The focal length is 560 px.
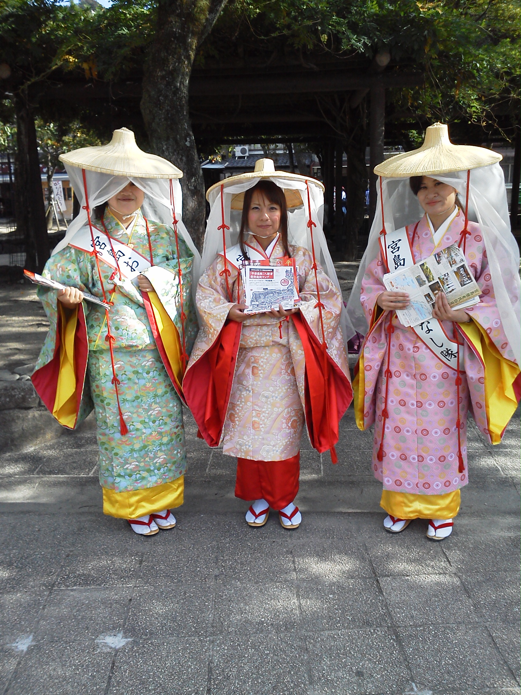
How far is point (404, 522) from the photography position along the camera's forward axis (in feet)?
8.82

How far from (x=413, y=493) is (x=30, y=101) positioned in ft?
23.7

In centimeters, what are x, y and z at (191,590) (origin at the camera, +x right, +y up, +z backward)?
(-28, -98, -228)

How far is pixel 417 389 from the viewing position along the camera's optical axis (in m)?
2.49

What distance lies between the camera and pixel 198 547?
2.57 meters

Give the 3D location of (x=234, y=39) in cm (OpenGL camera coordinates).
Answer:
(-28, 327, -596)

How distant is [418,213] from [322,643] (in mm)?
1867

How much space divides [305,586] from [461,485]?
2.82ft

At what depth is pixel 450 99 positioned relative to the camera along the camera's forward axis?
8.12 meters

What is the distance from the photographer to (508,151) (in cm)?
2742

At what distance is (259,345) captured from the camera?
2568mm

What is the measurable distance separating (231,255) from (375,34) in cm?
453

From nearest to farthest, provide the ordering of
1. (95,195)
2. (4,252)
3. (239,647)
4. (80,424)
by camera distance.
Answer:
(239,647)
(95,195)
(80,424)
(4,252)

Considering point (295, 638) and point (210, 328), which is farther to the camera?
point (210, 328)

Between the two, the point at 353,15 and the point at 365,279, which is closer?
the point at 365,279

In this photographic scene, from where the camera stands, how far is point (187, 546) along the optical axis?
8.48ft

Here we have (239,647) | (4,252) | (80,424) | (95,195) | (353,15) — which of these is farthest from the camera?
(4,252)

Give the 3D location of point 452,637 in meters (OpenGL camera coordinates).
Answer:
(0.68, -1.03, -1.99)

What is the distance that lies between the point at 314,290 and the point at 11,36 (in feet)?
18.7

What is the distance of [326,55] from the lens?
6547 mm

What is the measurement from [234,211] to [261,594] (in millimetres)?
1703

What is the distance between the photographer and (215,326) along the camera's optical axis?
2520mm

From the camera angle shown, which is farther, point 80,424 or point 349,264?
point 349,264
